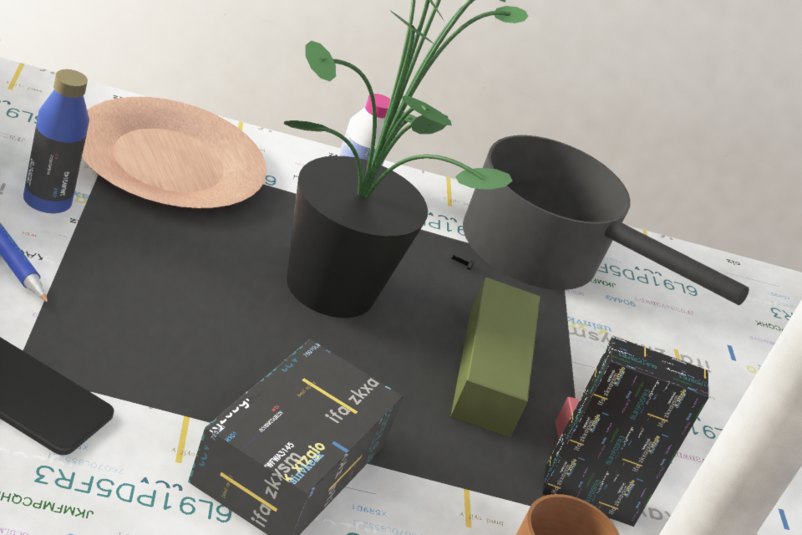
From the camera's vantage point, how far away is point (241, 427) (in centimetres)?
111.7

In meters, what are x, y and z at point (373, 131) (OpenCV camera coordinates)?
(-0.026, -0.127, 1.297)

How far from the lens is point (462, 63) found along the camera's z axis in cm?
185.3

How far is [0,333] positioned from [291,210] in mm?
394

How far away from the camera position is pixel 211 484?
1.127 meters

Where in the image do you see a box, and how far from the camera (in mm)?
(294, 440), 1123 mm

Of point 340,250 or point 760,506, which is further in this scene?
point 340,250

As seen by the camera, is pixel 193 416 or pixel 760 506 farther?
pixel 193 416

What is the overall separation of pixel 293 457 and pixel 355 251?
0.269 m

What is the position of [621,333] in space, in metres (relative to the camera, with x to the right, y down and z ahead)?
(0.242, 0.072, 1.517)

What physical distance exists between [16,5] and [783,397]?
1.263 metres

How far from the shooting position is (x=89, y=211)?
1.395 metres

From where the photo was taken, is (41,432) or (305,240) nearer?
(41,432)

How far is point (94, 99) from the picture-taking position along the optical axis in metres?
1.565

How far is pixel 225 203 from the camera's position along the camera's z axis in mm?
1449

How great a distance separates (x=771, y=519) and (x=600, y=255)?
0.357 meters

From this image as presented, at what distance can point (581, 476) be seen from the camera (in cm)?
124.4

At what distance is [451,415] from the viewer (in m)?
1.309
